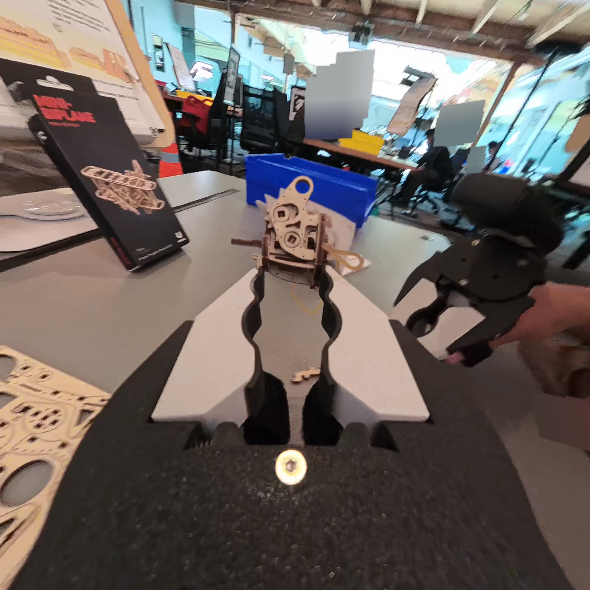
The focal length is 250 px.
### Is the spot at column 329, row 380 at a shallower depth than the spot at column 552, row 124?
Yes

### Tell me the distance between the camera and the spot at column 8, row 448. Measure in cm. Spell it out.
Fourteen centimetres

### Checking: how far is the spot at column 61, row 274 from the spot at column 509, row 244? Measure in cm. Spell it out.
Forty-four centimetres

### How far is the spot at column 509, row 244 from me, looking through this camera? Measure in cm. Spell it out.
Twenty-one centimetres

